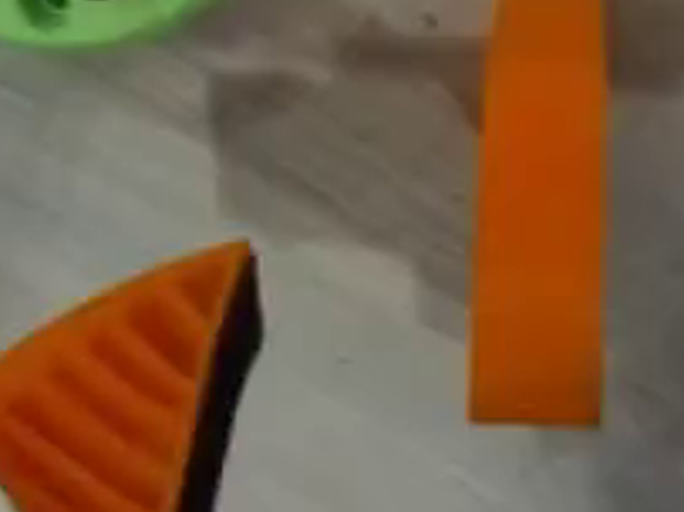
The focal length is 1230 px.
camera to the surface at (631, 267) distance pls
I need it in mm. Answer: ~263 mm
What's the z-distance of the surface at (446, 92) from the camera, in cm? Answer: ~24.9 cm
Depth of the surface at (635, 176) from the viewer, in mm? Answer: ~252 mm
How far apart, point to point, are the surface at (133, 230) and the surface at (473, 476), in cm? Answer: ~10.0 cm
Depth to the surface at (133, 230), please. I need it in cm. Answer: ~27.8 cm
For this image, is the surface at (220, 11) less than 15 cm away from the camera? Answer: no
